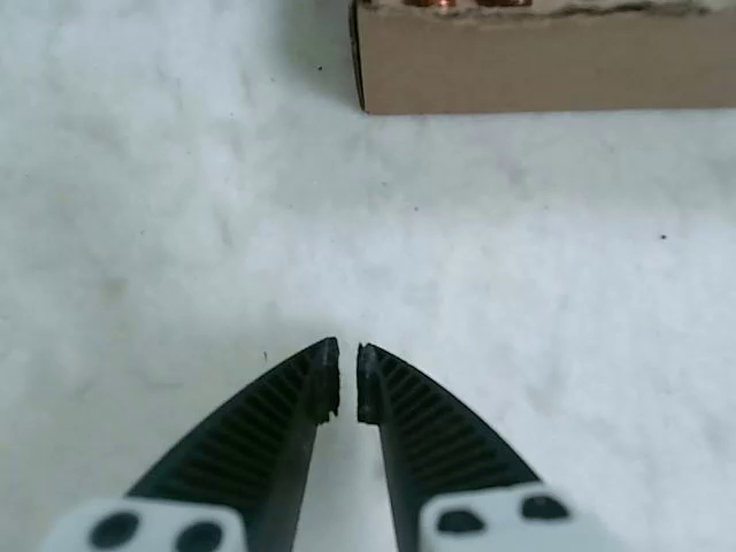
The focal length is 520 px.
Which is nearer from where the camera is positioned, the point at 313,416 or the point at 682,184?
the point at 313,416

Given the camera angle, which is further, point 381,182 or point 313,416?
point 381,182

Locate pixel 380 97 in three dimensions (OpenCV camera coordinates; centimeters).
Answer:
(0.0, -4.9, 14.1)

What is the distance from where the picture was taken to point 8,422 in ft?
0.464

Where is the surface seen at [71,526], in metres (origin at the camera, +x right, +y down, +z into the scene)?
(-0.043, 0.035, 0.072)

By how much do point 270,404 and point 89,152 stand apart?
0.099 metres

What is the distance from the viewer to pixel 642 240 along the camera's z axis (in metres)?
0.147

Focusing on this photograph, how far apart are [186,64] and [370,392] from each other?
0.113 metres

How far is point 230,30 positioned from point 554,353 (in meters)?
0.135

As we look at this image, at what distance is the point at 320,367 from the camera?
0.119 metres

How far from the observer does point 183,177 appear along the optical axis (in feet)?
0.496

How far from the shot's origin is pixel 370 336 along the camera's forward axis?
0.146 meters

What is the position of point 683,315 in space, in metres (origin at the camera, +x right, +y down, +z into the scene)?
(0.083, 0.011, 0.143)

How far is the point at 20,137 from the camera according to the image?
15.2 cm

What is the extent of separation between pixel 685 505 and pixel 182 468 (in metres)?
0.128

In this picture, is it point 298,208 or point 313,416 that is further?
point 298,208

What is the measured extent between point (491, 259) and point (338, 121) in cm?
6.1

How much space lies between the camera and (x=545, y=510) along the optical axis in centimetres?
7.8

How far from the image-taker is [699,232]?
0.148 metres

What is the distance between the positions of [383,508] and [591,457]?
58mm

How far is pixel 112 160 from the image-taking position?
152mm
